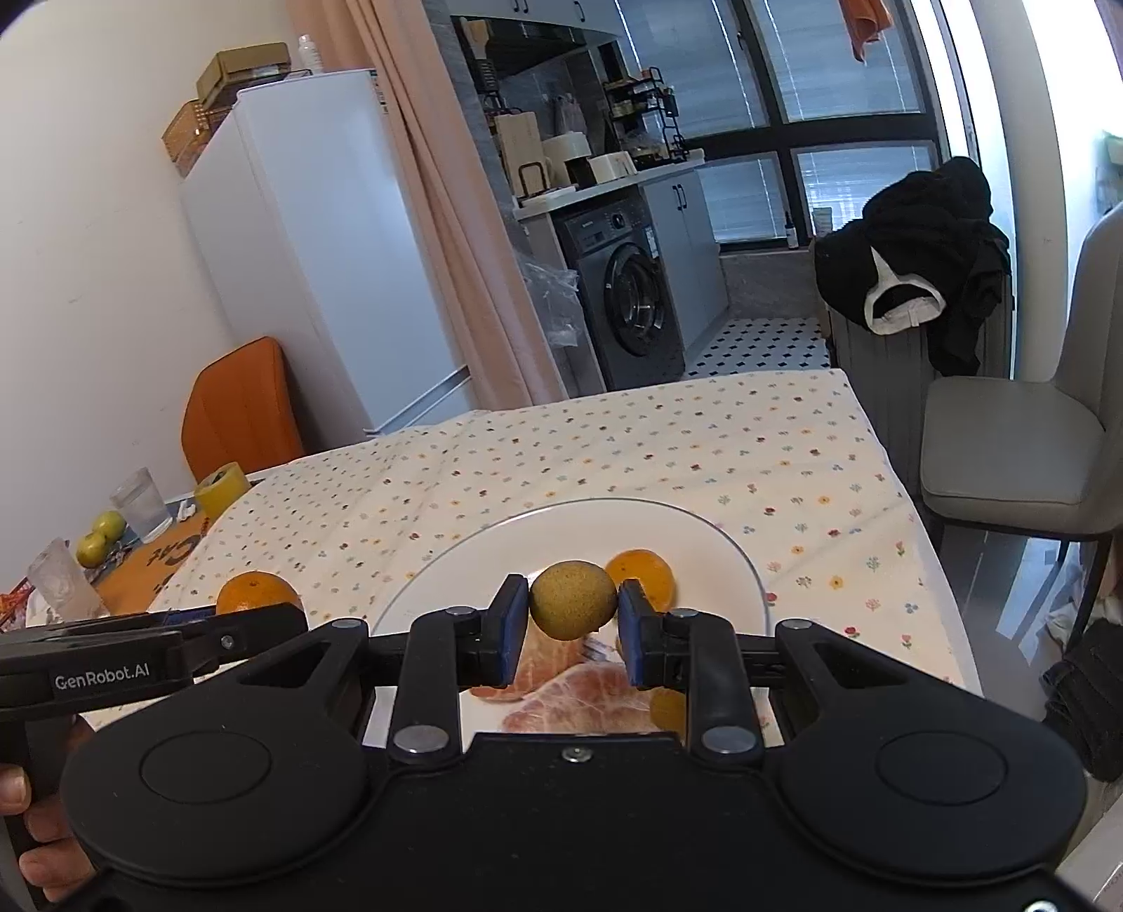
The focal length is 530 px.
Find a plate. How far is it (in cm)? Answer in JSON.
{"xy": [715, 574], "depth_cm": 25.0}
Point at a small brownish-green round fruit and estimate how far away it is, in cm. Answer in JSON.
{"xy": [570, 593], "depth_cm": 13.0}
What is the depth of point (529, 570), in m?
0.31
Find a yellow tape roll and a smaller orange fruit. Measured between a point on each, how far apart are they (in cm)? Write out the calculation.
Yellow tape roll: at (228, 483), depth ≈ 58.3 cm
Smaller orange fruit: at (641, 565), depth ≈ 25.9 cm
Difference in the image plane ≈ 49.7 cm
Depth difference = 58.3 - 25.9 = 32.4 cm
Total distance = √(difference in the image plane² + depth difference²) = √(49.7² + 32.4²) = 59.3 cm
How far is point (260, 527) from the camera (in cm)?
52.2
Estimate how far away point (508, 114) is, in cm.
144.7
